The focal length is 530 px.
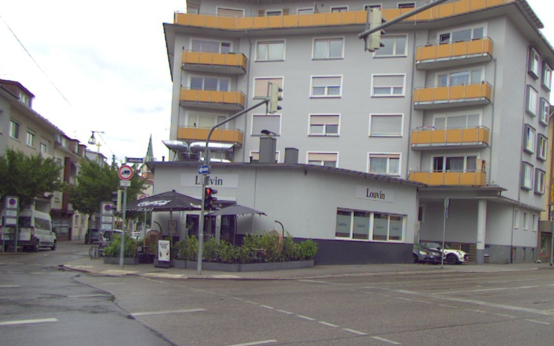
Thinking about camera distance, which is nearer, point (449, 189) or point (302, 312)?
point (302, 312)

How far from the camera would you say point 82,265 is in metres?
20.5

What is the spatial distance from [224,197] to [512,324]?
54.0 feet

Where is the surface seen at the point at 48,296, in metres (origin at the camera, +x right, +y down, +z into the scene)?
(-4.86, 2.52, 10.94)

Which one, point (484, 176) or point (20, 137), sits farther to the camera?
point (20, 137)

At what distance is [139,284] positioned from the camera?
14.3 m

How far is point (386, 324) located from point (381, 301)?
3165 mm

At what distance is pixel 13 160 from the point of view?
29.4m

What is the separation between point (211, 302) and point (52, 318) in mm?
3281

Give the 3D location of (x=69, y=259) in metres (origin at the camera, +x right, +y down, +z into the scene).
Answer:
(-9.71, 3.86, 24.28)

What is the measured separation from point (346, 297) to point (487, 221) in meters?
30.1

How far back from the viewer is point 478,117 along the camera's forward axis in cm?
3679

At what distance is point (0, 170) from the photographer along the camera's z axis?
28.9m

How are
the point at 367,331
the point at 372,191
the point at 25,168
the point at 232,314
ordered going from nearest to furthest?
the point at 367,331
the point at 232,314
the point at 372,191
the point at 25,168

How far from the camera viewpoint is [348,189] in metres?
25.4

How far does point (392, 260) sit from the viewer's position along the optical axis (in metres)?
27.7

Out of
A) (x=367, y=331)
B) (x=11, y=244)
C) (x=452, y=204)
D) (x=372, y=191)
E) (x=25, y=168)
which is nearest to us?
(x=367, y=331)

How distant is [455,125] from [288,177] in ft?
60.6

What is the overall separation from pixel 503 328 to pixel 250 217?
16.0 metres

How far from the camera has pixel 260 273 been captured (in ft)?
64.3

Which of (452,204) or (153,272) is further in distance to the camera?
(452,204)

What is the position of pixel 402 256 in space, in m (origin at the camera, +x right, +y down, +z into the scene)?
(6.62, 4.29, 28.20)

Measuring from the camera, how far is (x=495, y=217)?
3930 centimetres
